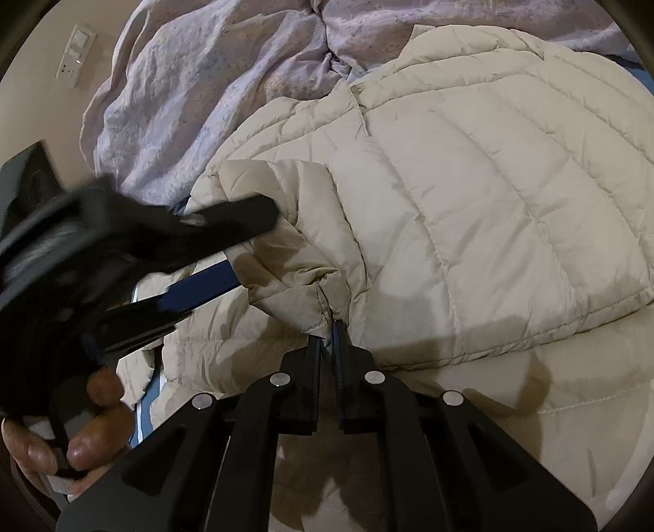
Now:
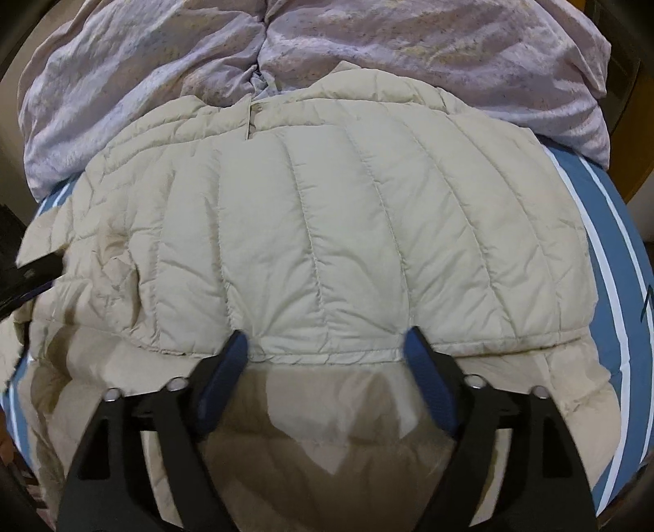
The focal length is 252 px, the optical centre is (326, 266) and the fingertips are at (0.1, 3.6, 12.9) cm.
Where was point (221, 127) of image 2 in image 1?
[329, 116]
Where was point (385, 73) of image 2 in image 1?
[460, 26]
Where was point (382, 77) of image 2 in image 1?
[460, 30]
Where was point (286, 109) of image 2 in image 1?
[388, 82]
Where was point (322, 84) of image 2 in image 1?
[410, 51]
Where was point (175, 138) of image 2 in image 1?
[284, 138]
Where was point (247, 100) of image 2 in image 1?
[343, 85]
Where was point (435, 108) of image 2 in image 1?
[521, 49]
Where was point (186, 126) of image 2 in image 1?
[290, 124]
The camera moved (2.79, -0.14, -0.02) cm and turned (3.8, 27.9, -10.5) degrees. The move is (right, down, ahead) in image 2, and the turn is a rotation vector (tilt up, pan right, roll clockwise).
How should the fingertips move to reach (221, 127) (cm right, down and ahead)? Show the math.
Match in image 1: (329, 116)
Lens distortion: too large to triangulate
Depth by eye ≈ 19.6 cm
Right of the camera ≈ -9.9 cm
Down from the camera ≈ -13.0 cm
Offset = (right, down, depth) − fingertips = (-9.9, -13.0, 19.6) − (0.1, 3.6, 12.9) = (-10.0, -16.6, 6.7) cm
If I closed now, would that point be between the fingertips? no
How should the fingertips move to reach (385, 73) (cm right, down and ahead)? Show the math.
Match in image 1: (460, 26)
Lens distortion: too large to triangulate
Depth by eye ≈ 20.1 cm
Right of the camera ≈ 6.1 cm
Down from the camera ≈ -20.2 cm
Offset = (right, down, depth) − fingertips = (6.1, -20.2, 20.1) − (0.1, 3.6, 12.9) = (6.0, -23.8, 7.2) cm
If I closed now, would that point be between the fingertips? no
